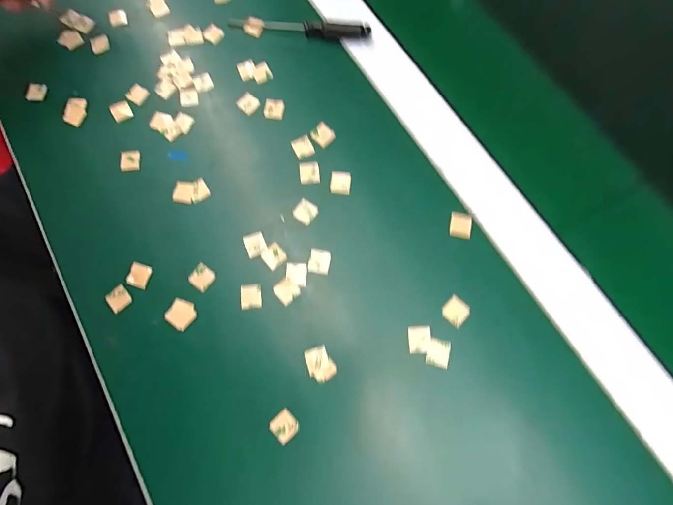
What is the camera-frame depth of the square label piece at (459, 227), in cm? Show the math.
Edge pixels: (460, 212), (460, 238)
Real size parallel to the image plane ~ 2.0 cm
Size in pixels = 238 - 212 = 26 px
Focal length ~ 380 px
Depth = focal length * real size / size in pixels = 380 * 2.0 / 26 = 29.2 cm
